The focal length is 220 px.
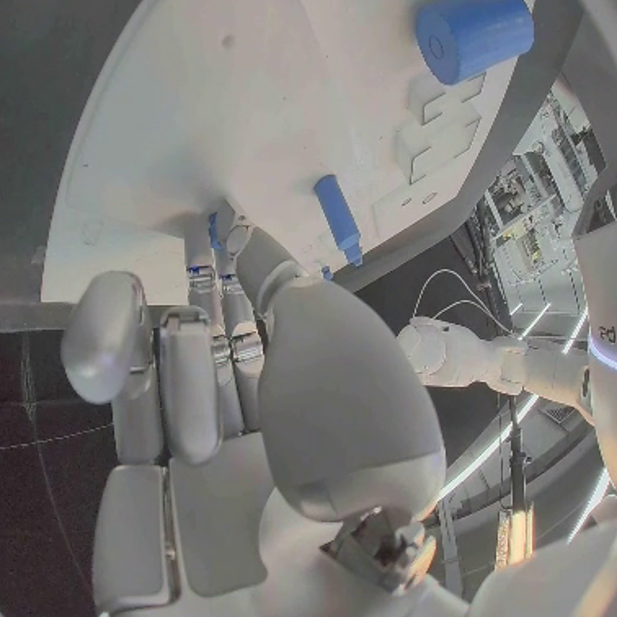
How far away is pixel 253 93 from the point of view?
73mm

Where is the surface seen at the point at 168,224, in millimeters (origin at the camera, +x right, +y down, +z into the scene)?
(-83, -41, 110)

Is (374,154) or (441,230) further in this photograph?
(441,230)

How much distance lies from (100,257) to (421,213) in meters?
0.393

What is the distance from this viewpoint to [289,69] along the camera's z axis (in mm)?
71

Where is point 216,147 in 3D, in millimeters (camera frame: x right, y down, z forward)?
(-42, -61, 86)

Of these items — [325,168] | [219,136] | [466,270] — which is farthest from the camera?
[466,270]

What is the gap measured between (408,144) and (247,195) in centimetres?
12.0

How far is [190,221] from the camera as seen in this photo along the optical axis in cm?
11.6

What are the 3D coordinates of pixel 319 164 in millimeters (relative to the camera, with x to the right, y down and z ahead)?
(8, -76, 133)

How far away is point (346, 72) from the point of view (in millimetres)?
83

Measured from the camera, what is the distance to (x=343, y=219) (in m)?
0.130

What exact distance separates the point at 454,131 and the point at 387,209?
11.6cm

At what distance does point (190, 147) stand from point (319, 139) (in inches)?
2.88

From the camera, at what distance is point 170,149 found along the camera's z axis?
7.3 cm

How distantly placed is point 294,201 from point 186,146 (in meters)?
0.091

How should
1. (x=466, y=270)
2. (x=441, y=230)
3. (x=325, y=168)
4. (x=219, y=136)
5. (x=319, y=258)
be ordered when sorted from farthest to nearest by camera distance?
1. (x=466, y=270)
2. (x=441, y=230)
3. (x=319, y=258)
4. (x=325, y=168)
5. (x=219, y=136)

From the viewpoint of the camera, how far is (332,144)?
0.123 metres

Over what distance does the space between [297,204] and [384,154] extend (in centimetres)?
7.7

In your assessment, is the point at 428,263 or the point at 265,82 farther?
the point at 428,263

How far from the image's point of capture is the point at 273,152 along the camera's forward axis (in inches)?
4.24

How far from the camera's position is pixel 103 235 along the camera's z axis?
93 mm

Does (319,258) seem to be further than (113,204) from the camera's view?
Yes
